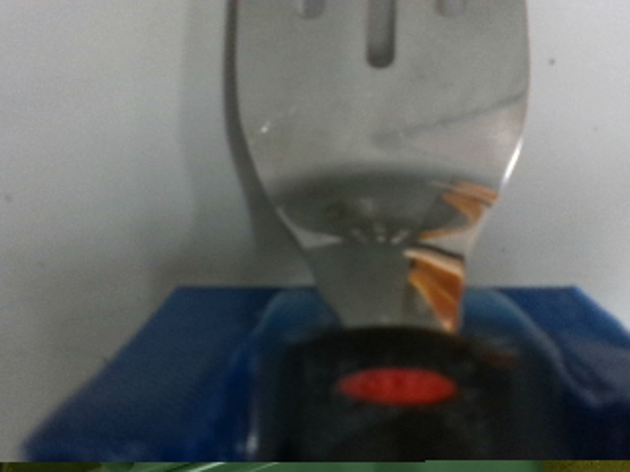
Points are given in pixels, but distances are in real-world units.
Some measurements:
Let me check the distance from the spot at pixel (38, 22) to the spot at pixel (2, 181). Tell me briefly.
About 2.8 centimetres, straight-line.
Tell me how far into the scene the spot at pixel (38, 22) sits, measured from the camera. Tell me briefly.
That's 10.5 centimetres.
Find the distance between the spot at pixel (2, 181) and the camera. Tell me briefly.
Close to 10.7 centimetres.
